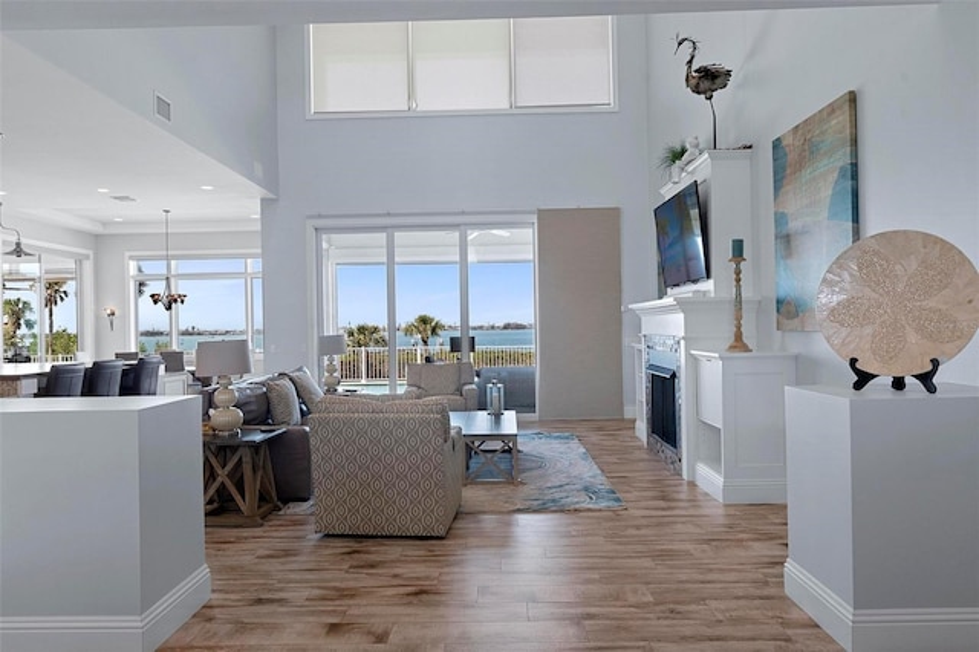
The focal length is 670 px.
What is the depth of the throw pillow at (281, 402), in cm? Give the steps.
Edges: (279, 378), (287, 426)
Physical span: about 36.9 cm
Apparent span = sqrt((287 - 279)^2 + (426 - 378)^2) = 49 px
Distance = focal length * physical span / apparent span = 670 * 36.9 / 49 = 504.6 cm
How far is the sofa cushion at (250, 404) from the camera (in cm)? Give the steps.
Edges: (252, 384), (252, 425)
Physical span: about 29.8 cm
Apparent span = 425 - 384 = 41 px
Distance = focal length * physical span / apparent span = 670 * 29.8 / 41 = 487.0 cm
